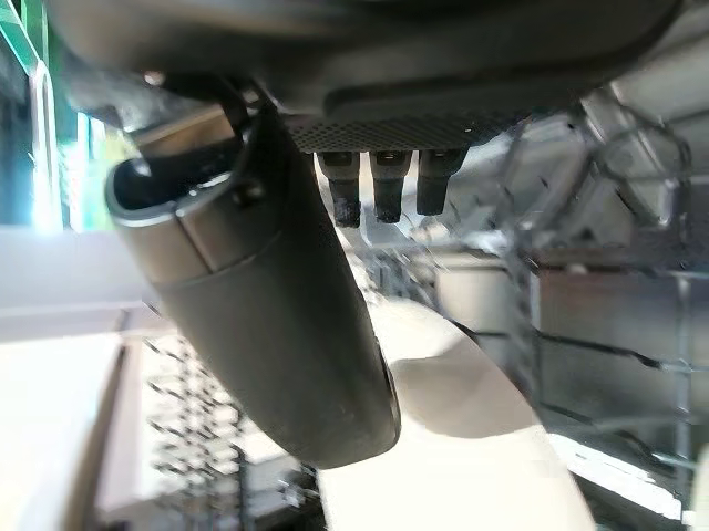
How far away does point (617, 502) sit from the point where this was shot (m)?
0.202 m
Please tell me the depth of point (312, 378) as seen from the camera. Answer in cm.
7.1 cm
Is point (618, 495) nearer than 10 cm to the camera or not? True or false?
false
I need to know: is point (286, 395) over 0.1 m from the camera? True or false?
false
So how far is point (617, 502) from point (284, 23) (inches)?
11.3 in
